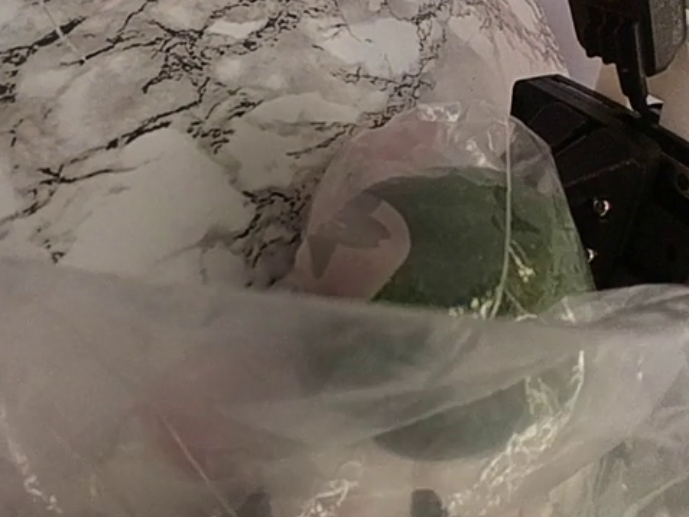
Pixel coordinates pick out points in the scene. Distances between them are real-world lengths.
Query: how far the point at <49, 130> from the point at <130, 328>
Result: Roughly 0.041 m in a straight line.
Query: how far the point at <497, 221> from the point at <237, 55>
Result: Roughly 0.077 m in a straight line.
Query: how far the point at <458, 42> from the point at <59, 445>
Result: Roughly 0.253 m in a straight line.
Query: What's the distance to the point at <59, 445> from the camera position?
Result: Around 0.069 m.
Query: Distance of the point at <237, 55> from the lens?
Result: It's roughly 0.118 m from the lens.
